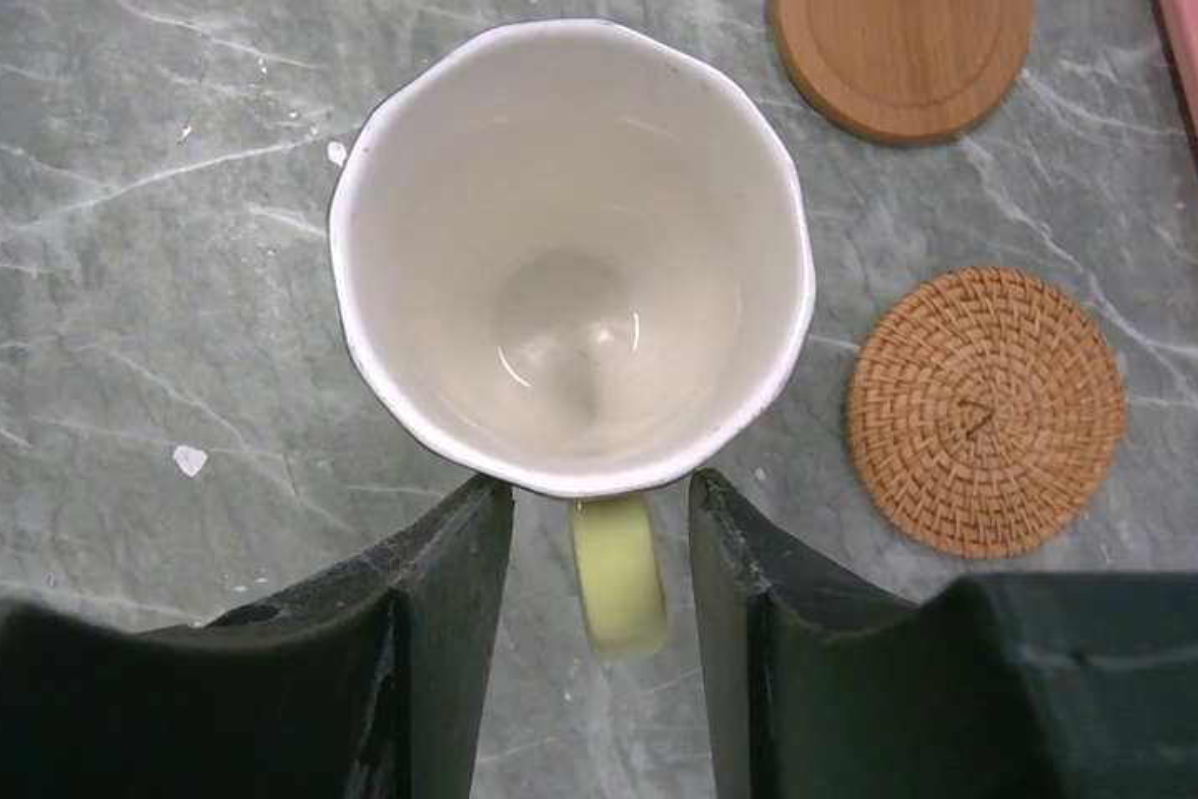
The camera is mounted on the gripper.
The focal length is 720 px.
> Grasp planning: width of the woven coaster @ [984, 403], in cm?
Roughly 9.8cm
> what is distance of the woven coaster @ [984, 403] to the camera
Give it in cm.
Roughly 24.3cm
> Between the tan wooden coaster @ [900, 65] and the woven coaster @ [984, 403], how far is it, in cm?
Roughly 11.7cm
